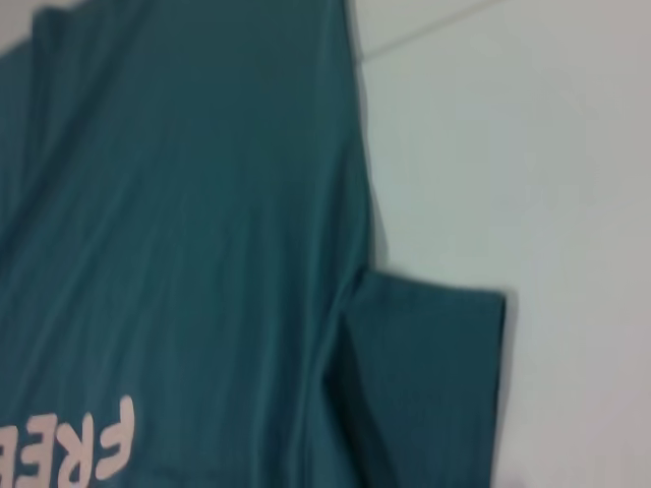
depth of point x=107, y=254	47.4 centimetres.
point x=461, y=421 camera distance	28.9 centimetres.
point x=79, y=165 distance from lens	54.1 centimetres.
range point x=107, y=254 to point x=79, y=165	11.3 centimetres.
